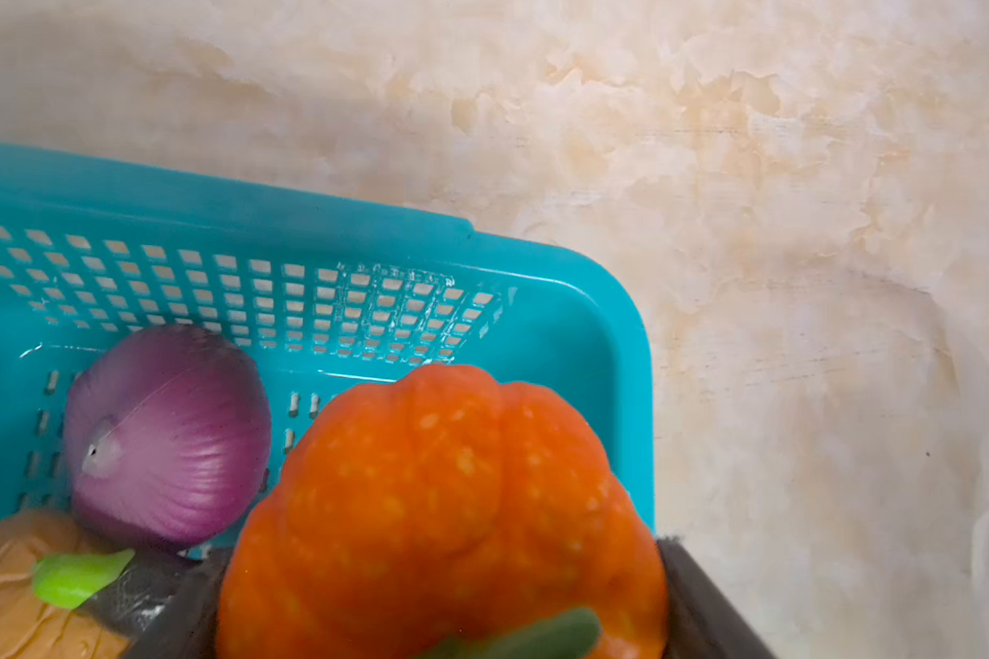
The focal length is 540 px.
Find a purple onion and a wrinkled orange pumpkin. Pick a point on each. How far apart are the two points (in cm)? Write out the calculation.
Purple onion: at (168, 425), depth ≈ 17.7 cm
Wrinkled orange pumpkin: at (447, 529), depth ≈ 7.3 cm
Difference across the image ≈ 9.1 cm
Depth difference = 17.7 − 7.3 = 10.4 cm
Straight-line distance = √(difference across the image² + depth difference²) = √(9.1² + 10.4²) = 13.8 cm
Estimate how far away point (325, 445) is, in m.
0.079
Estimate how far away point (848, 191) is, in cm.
34.7
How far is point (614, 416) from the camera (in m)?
0.170
